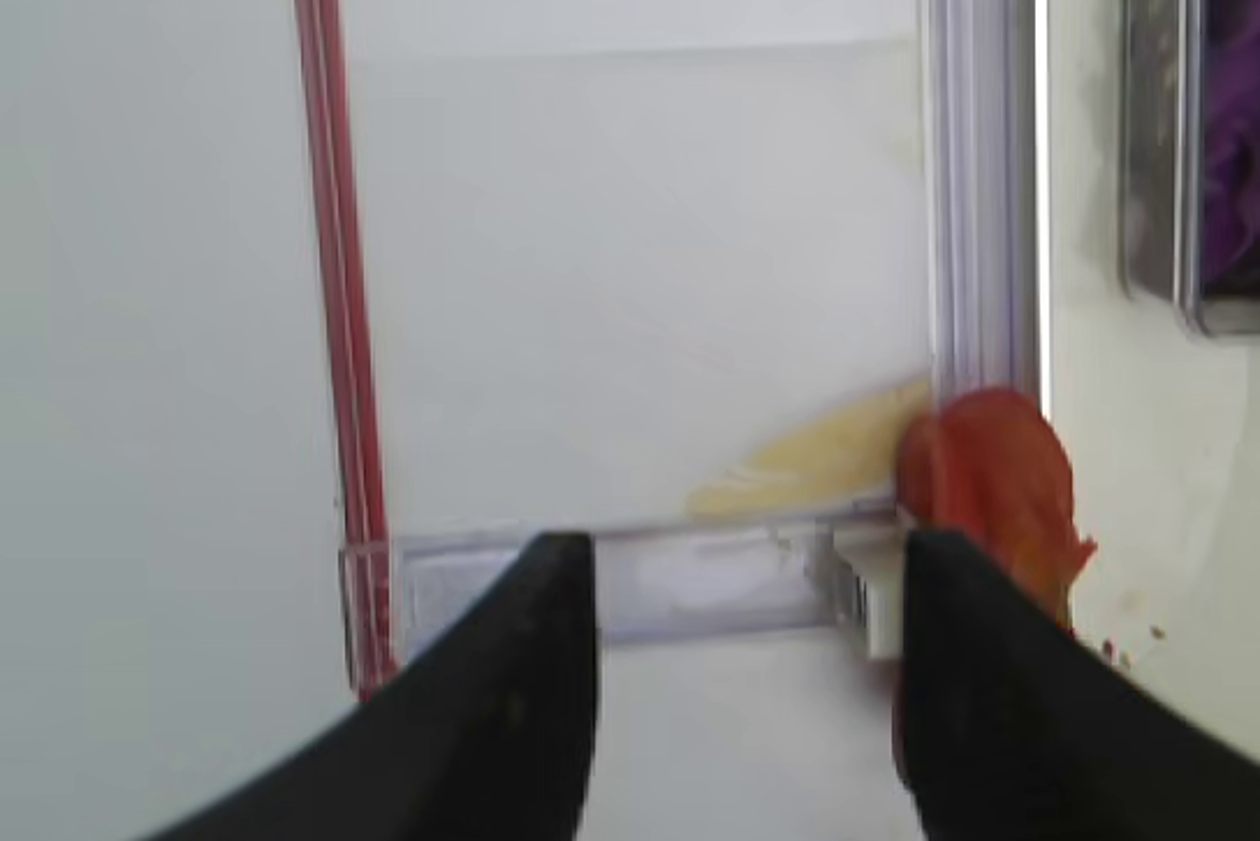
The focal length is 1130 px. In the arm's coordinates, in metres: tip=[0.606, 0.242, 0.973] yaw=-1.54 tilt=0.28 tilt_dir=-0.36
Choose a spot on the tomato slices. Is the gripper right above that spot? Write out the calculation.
Tomato slices: at (990, 499)
Spot straight below the gripper: (663, 372)
Error right in the image ~ 0.080 m
Error up in the image ~ -0.027 m
Image right, in the arm's axes = (cos(yaw), sin(yaw)) = (cos(-1.54), sin(-1.54)) = (0.031, -1.000)
Image up, in the arm's axes = (-sin(yaw), cos(yaw)) = (1.000, 0.031)
Move = error right * image right + error up * image up = 0.080 * (0.031, -1.000) + (-0.027) * (1.000, 0.031) = (-0.025, -0.081) m
Target = tip + move = (0.606, 0.242) + (-0.025, -0.081) = (0.581, 0.161) m
Distance to move = sqrt((-0.025)**2 + (-0.081)**2) = 0.085 m
Lined up (within 0.02 m)? 0.085 >= 0.02, so no
